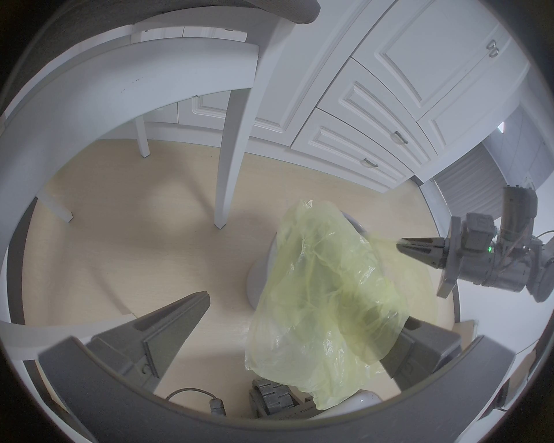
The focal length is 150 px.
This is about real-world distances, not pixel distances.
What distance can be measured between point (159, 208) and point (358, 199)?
2.820 feet

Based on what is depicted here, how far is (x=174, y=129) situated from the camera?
393mm

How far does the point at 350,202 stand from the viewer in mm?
692

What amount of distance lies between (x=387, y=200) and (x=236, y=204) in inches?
41.09

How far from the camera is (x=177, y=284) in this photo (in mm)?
297

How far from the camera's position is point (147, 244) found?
0.299 meters

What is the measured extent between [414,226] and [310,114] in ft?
4.286

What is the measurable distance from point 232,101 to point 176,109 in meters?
0.393

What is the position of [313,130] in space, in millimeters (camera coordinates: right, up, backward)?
(128, 322, -466)

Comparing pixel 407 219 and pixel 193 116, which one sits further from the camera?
pixel 407 219

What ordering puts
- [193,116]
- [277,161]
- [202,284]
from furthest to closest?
[277,161], [193,116], [202,284]

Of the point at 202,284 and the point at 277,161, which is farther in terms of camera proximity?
the point at 277,161

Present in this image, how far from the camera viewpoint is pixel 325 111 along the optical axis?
0.395 meters

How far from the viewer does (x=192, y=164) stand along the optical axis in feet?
1.441

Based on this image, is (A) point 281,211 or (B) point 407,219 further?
(B) point 407,219

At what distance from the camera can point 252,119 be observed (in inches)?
5.76

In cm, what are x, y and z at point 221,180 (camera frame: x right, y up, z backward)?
(-9.2, 6.8, -23.2)

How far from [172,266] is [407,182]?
7.434 feet

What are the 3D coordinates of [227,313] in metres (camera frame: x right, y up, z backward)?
(-0.119, -0.219, -0.314)

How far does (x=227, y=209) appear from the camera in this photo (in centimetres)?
32.3

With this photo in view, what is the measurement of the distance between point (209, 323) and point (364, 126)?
0.770 metres

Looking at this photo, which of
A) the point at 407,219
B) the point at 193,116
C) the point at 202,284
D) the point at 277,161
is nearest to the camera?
the point at 202,284

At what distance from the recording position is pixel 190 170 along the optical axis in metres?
0.427
